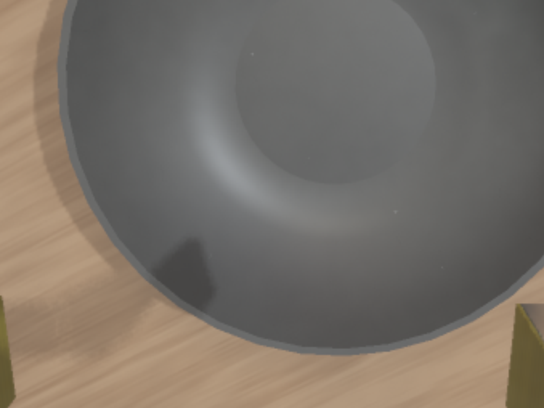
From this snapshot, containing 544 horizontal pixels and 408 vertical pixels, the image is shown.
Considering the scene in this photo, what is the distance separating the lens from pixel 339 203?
27.1 cm

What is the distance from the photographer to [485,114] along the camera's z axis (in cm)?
25.0

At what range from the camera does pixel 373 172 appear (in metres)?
0.27

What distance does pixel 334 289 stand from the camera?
25.9 cm

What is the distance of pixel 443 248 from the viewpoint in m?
0.25

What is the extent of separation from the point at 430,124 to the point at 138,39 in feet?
0.39

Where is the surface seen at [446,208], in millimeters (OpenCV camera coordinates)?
(70, 2, 258)

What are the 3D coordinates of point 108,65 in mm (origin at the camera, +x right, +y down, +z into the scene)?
(-58, -50, 235)

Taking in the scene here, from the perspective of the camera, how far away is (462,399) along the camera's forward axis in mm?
298

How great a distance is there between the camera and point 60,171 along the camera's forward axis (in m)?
0.28

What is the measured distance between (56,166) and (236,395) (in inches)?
5.14

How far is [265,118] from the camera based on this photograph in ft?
0.86

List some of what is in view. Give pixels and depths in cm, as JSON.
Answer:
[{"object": "bowl", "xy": [339, 92], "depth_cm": 25.8}]
